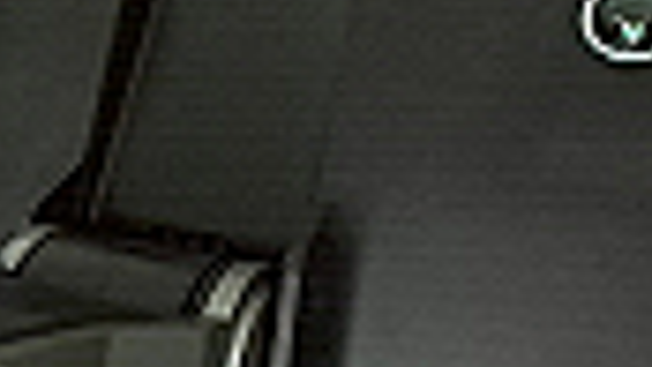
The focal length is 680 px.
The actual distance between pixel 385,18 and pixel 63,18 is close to 27.4 cm.
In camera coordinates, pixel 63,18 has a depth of 54.2 cm.
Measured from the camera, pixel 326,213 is 44.3 cm away.
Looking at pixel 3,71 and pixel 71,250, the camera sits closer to pixel 71,250.
